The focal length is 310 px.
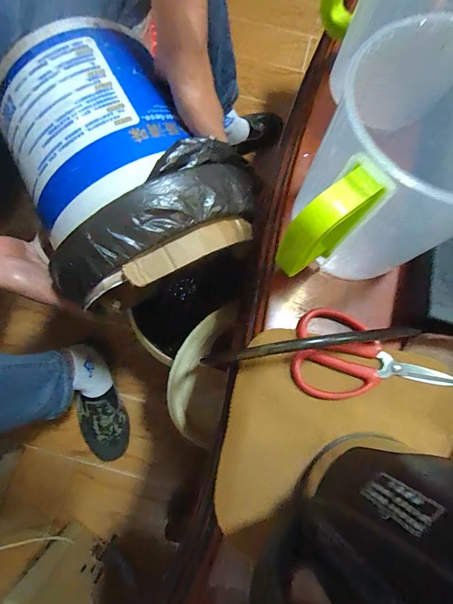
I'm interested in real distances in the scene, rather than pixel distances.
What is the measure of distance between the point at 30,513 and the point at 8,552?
3.81 inches

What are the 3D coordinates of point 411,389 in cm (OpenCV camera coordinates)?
(16.2, 7.8, 28.7)

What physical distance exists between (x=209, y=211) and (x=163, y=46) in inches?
6.25

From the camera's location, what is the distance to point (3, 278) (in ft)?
1.076

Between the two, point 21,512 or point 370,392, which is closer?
point 370,392

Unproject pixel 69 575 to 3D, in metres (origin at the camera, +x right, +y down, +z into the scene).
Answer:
(-0.267, 0.463, 0.512)

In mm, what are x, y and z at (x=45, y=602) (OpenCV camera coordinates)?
(-276, 454, 455)

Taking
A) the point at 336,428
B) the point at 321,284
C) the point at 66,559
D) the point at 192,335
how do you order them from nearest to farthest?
the point at 336,428
the point at 321,284
the point at 192,335
the point at 66,559

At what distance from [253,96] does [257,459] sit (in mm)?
1004

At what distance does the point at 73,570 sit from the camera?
525 millimetres

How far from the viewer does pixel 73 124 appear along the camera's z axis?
0.279 metres

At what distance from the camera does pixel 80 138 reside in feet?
0.916

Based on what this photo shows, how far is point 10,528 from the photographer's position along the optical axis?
23.40 inches

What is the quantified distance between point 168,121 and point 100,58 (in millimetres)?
86

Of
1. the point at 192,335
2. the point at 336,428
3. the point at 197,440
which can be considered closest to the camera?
the point at 336,428

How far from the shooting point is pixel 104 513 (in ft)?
2.056

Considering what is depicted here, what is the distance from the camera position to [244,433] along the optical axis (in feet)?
0.890

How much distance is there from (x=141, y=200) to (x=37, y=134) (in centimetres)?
13.8

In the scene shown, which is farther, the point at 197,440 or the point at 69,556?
the point at 69,556

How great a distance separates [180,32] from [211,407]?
443 mm

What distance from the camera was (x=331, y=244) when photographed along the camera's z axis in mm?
267

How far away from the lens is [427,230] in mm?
261

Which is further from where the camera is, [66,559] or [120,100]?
[66,559]
